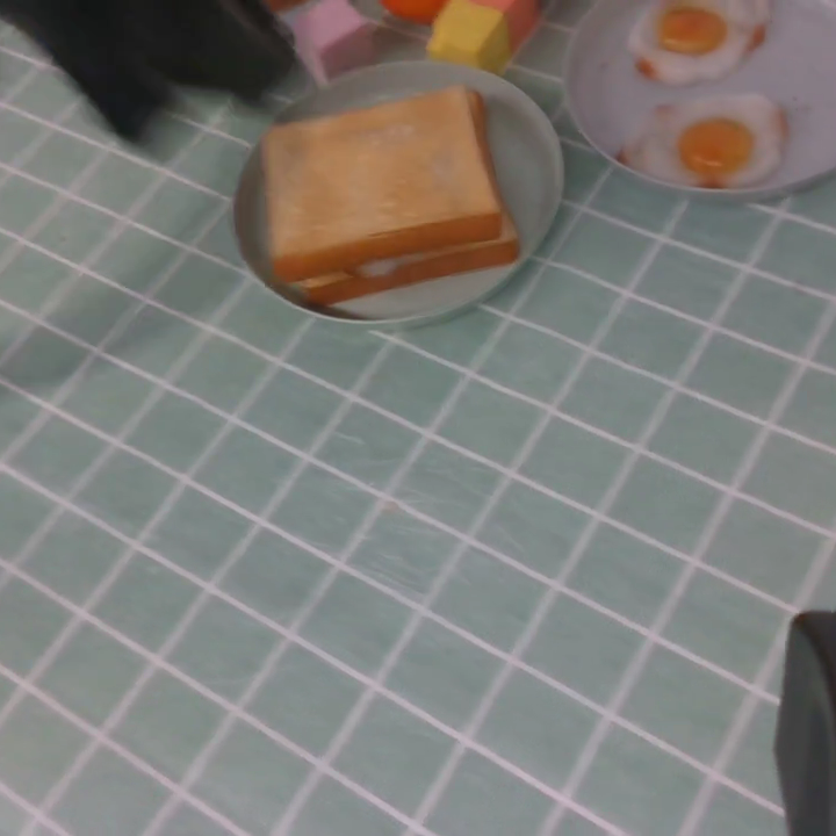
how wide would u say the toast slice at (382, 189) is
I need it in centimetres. 11.8 centimeters
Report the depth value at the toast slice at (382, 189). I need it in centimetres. 53.9 centimeters
